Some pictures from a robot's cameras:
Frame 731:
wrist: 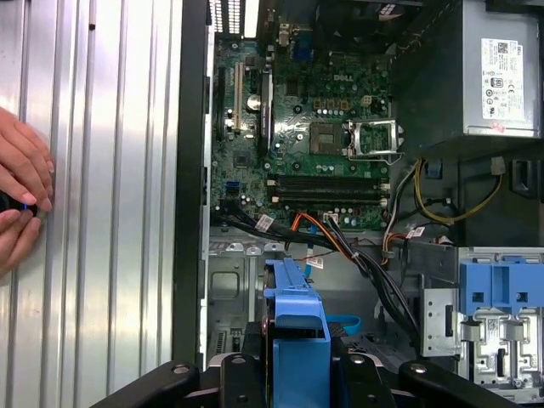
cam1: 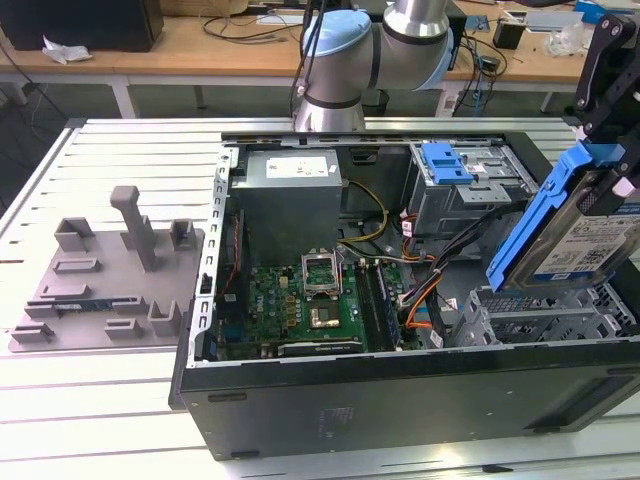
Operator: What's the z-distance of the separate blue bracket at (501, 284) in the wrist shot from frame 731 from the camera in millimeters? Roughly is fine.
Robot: Approximately 303 millimeters
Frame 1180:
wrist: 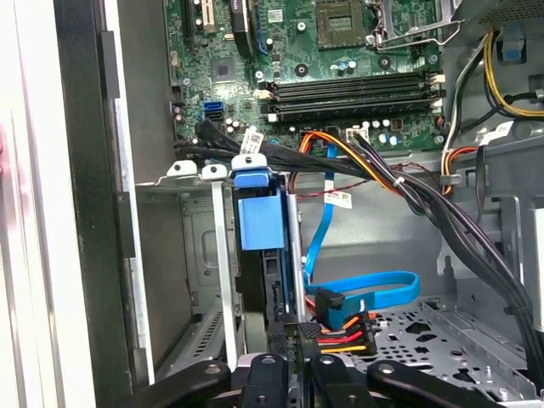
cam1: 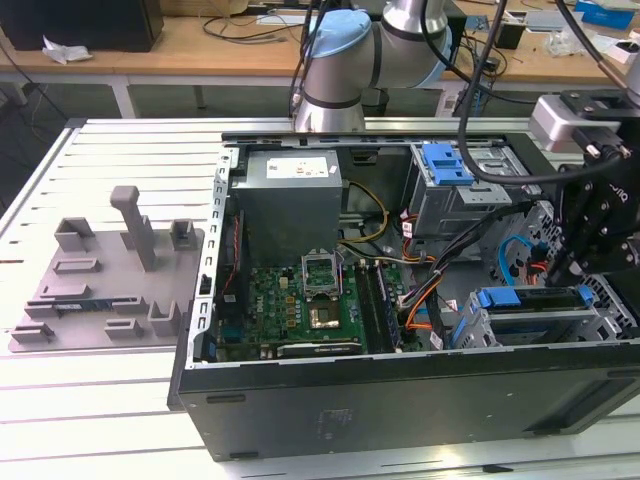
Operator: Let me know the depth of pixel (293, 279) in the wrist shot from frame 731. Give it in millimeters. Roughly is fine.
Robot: Approximately 172 millimeters
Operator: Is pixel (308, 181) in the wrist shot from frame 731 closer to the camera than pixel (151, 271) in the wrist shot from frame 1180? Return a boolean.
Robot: False
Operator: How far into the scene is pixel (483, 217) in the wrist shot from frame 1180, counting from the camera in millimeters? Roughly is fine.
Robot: Approximately 280 millimeters
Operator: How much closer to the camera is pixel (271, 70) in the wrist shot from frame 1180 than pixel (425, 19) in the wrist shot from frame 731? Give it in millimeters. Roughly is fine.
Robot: 61 millimeters
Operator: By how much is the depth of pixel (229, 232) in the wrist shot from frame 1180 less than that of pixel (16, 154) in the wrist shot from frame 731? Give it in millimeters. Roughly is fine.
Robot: 206 millimeters
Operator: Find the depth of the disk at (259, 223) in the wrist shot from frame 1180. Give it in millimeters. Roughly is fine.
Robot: Approximately 170 millimeters
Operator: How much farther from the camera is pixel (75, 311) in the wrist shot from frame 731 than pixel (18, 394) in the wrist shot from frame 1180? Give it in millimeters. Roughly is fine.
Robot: 85 millimeters
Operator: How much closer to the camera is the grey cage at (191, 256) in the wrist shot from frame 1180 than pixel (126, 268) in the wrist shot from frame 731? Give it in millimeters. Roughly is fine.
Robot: 110 millimeters
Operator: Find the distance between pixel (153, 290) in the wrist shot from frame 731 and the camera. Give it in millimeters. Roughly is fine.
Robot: Approximately 436 millimeters
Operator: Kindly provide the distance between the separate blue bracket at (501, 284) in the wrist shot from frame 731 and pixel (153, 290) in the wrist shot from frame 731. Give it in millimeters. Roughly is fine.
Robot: Approximately 386 millimeters
